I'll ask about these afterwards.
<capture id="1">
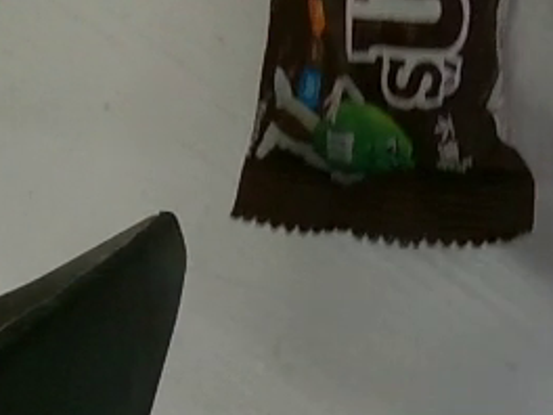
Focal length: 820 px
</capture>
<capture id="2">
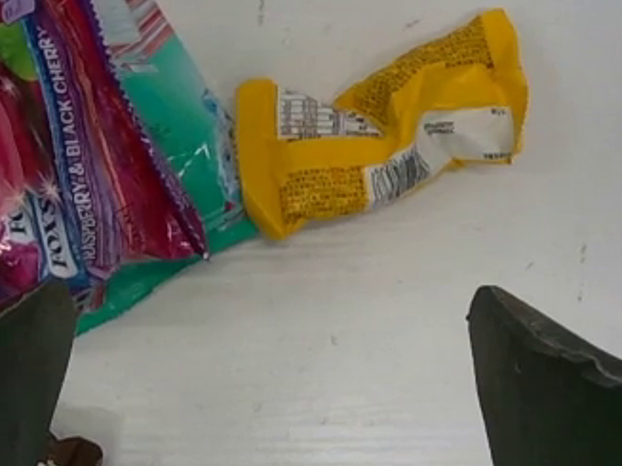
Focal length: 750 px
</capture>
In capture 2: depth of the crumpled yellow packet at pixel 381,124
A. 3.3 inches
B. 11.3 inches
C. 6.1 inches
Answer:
B
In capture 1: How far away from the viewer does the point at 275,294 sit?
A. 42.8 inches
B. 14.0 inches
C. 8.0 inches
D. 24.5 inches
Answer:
C
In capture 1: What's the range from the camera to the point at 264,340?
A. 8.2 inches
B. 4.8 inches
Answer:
A
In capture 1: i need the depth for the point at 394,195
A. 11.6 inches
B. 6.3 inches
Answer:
B
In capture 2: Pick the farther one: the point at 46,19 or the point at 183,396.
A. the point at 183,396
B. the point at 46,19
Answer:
A
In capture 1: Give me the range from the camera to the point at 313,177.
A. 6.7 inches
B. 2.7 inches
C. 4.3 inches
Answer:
A
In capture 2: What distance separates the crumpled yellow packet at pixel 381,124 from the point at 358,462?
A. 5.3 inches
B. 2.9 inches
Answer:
A
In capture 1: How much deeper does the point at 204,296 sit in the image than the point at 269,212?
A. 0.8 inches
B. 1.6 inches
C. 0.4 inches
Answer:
B
